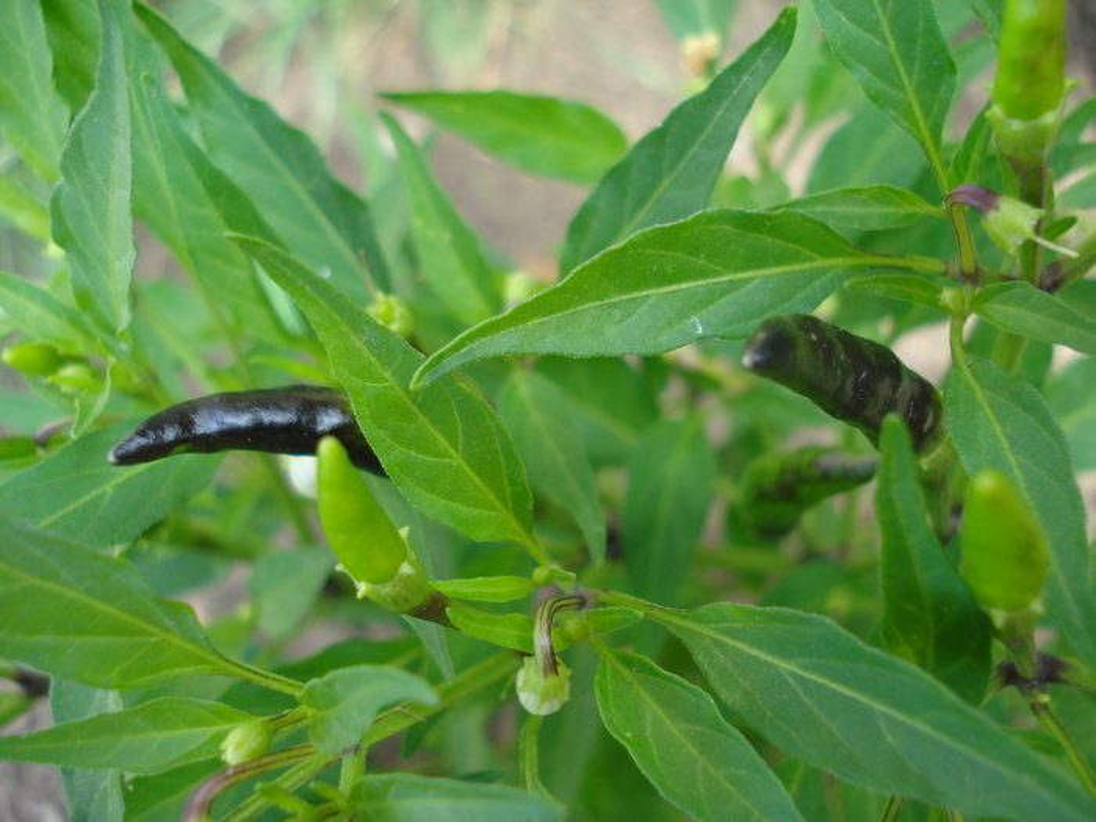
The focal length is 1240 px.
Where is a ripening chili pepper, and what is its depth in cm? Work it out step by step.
Location: (249, 426)
Opposite edges: (111, 451), (356, 423)
Span in the image = √((356 - 111)² + (451 - 423)²) = 247 px
Physical span ≈ 2.8 cm
Distance = focal length × physical span / span in the image = 1240 × 2.8 / 247 = 14.1 cm
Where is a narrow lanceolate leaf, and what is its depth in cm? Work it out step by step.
Location: (669, 288)
Opposite edges: (415, 378), (880, 260)
Span in the image = √((880 - 415)² + (378 - 260)²) = 480 px
Physical span ≈ 5.0 cm
Distance = focal length × physical span / span in the image = 1240 × 5.0 / 480 = 12.9 cm
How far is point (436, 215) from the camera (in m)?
0.186
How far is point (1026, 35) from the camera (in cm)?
11.5
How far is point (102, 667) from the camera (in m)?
0.133
